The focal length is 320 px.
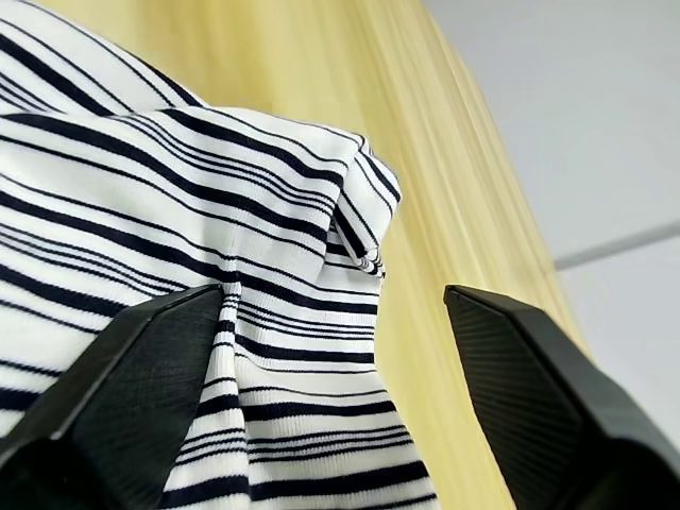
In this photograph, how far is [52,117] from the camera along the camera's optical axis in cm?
8.3

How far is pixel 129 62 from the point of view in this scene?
11.0cm

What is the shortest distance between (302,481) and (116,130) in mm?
111

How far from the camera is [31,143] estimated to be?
8.0cm

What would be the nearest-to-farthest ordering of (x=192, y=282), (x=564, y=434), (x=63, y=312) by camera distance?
(x=564, y=434), (x=63, y=312), (x=192, y=282)

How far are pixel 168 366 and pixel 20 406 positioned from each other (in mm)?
30

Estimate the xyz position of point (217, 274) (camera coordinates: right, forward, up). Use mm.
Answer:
(-39, 103, -1)

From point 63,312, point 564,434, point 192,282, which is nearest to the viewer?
point 564,434

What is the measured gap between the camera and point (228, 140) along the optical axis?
0.373ft

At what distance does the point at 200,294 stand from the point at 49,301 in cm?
3.2

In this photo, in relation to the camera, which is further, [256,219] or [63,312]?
[256,219]

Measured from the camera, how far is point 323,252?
12.3 cm

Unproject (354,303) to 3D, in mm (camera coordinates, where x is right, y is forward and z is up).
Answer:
(6, 130, -12)

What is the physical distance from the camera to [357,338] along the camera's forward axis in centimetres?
12.6

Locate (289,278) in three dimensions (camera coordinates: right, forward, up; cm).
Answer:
(-1.8, 11.6, -0.2)

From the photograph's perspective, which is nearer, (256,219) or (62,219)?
(62,219)

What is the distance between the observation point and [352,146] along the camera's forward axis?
0.14m

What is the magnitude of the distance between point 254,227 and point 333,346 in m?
0.05

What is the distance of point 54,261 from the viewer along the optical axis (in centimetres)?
7.7

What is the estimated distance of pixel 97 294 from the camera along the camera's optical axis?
3.21 inches

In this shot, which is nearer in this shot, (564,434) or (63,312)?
(564,434)

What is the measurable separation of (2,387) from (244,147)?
92mm

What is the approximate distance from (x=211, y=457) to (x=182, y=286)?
4.8cm
